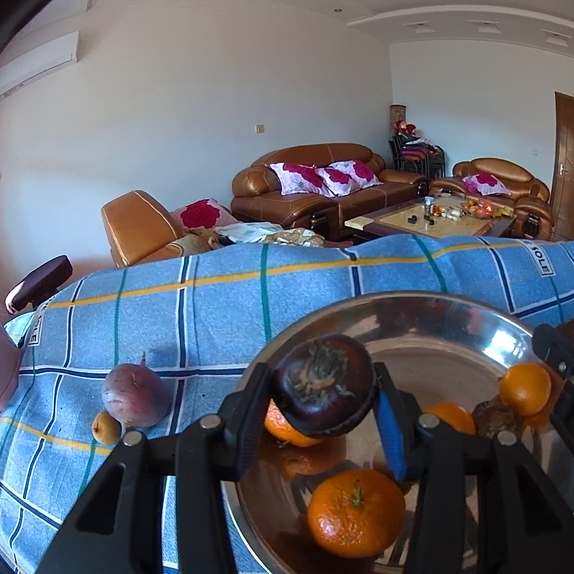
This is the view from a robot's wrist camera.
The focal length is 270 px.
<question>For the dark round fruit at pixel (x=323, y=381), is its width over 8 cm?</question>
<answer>No.</answer>
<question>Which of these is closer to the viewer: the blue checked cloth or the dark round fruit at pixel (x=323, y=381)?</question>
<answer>The dark round fruit.</answer>
